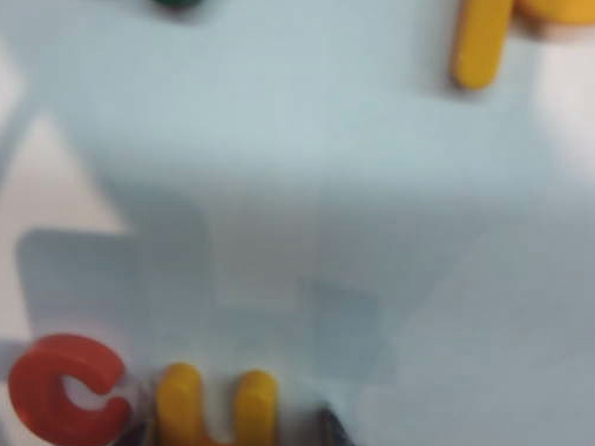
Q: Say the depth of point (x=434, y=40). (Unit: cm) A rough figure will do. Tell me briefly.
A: It's about 7 cm away.
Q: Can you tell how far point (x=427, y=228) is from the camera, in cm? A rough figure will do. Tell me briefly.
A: Somewhere near 8 cm.
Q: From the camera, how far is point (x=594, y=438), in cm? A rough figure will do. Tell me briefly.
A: Its depth is about 9 cm.
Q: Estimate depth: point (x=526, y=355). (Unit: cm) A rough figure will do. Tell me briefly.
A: Point (x=526, y=355) sits about 9 cm away.
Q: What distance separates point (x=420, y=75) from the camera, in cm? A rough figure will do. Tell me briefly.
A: 7 cm, roughly.
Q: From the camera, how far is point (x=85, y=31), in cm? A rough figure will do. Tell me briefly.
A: About 8 cm.
